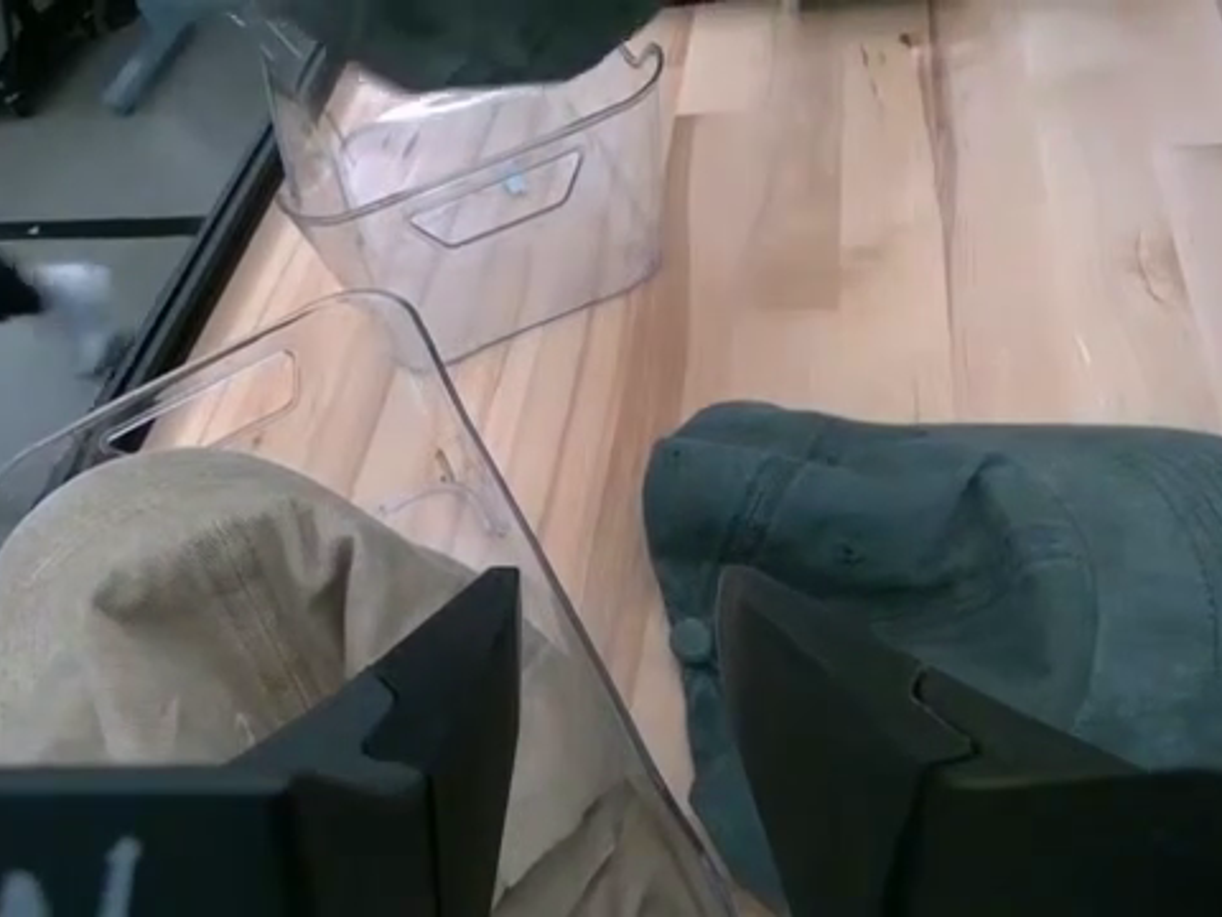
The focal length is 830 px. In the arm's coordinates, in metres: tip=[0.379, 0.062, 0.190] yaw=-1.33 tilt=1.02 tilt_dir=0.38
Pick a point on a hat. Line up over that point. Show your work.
Hat: pixel (1106, 569)
Going straight down, the gripper lands at: (715, 889)
Offset right in the image ~ 0.127 m
Offset up in the image ~ 0.074 m
Image right, in the arm's axes = (cos(yaw), sin(yaw)) = (cos(-1.33), sin(-1.33)) = (0.238, -0.971)
Image up, in the arm's axes = (-sin(yaw), cos(yaw)) = (0.971, 0.238)
Move = offset right * image right + offset up * image up = 0.127 * (0.238, -0.971) + 0.074 * (0.971, 0.238) = (0.102, -0.106) m
New position = tip + move = (0.379, 0.062) + (0.102, -0.106) = (0.481, -0.044) m
Distance to move = sqrt(0.102**2 + (-0.106)**2) = 0.147 m
Lined up before moving (within 0.02 m)? 0.147 >= 0.02, so no
